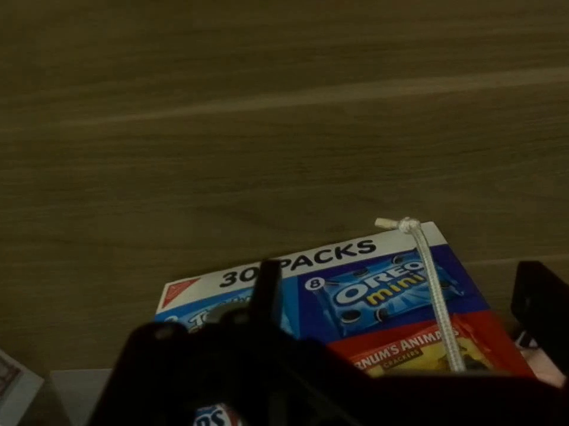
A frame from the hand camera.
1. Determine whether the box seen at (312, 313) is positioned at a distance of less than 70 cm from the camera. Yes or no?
Yes.
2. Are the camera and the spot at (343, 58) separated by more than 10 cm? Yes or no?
Yes.
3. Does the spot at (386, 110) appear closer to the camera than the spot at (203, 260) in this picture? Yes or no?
Yes.
